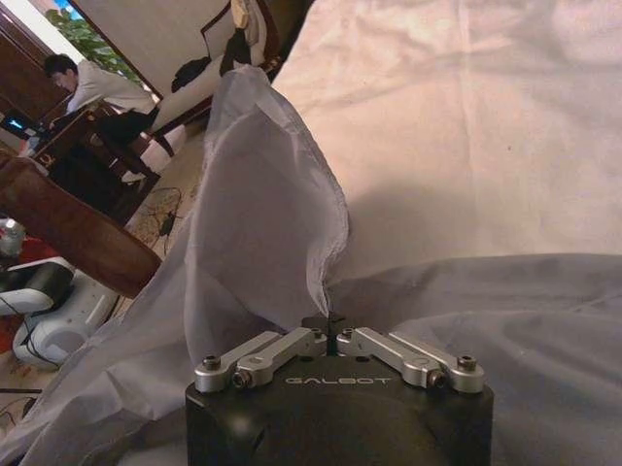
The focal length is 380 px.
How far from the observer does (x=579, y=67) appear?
1.020 feet

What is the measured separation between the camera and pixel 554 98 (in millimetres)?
304

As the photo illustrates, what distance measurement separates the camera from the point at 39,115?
13.086ft

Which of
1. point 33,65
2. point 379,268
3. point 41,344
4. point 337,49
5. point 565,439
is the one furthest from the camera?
point 33,65

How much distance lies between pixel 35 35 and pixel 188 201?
327.6 centimetres

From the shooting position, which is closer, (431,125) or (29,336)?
(431,125)

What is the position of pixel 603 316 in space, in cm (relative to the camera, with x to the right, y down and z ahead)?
(15.0, 4.1, 19.0)

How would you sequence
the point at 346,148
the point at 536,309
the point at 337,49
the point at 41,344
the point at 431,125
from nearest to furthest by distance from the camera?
the point at 536,309 < the point at 431,125 < the point at 346,148 < the point at 337,49 < the point at 41,344

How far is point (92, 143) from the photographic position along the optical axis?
3384mm

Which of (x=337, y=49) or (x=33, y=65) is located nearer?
(x=337, y=49)

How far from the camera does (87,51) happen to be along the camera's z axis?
4788mm

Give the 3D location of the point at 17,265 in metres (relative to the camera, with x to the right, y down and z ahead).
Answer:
(-1.614, 0.167, 2.110)

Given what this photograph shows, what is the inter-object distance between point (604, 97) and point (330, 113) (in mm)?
300

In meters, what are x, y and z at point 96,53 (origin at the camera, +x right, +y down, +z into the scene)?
(-2.696, -2.348, 4.851)

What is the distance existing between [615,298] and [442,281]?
0.09 meters

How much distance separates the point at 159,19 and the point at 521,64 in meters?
4.01

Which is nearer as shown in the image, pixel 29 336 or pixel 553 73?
pixel 553 73

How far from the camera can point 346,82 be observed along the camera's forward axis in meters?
0.58

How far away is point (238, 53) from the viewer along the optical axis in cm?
282.5

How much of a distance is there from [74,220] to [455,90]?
566mm

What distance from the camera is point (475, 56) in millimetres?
393

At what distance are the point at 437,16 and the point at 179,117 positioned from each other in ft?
10.49

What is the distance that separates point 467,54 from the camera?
0.41 metres
